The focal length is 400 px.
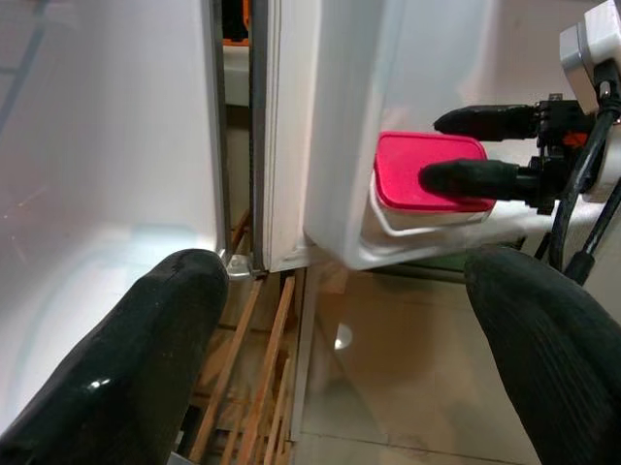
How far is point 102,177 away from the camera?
11.52 inches

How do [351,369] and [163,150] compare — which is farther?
[351,369]

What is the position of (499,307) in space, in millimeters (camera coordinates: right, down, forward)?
(39, 16, 83)

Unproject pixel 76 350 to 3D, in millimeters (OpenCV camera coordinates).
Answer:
(-37, 18, 61)

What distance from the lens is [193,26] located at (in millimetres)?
228

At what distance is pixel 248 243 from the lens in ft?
1.098

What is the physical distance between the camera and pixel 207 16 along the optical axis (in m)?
0.225

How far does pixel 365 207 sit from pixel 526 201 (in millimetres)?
100

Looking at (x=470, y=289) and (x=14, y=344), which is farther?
(x=14, y=344)

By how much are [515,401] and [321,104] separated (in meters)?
0.213

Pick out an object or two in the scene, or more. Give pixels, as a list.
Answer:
- white wire rail [393, 230]

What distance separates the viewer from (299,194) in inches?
11.54

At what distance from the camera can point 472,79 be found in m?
0.329

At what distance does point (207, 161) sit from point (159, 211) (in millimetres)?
62

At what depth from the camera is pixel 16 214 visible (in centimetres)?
30.6

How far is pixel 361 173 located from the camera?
0.828ft

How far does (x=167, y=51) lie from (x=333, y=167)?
4.88 inches
